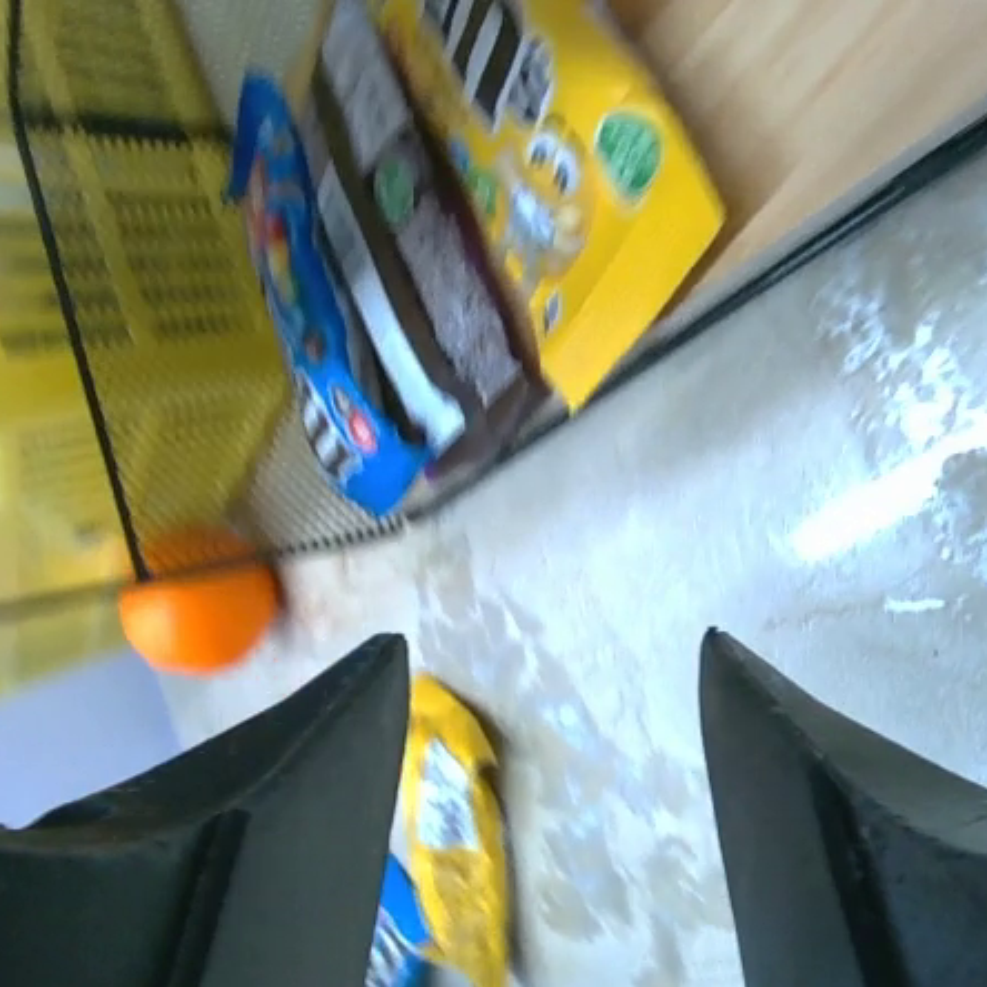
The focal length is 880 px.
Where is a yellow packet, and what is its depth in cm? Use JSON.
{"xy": [447, 801], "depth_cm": 30.4}
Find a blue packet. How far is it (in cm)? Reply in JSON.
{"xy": [370, 461], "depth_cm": 27.5}
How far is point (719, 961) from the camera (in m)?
0.242
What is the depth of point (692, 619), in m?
0.220
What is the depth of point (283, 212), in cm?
26.1
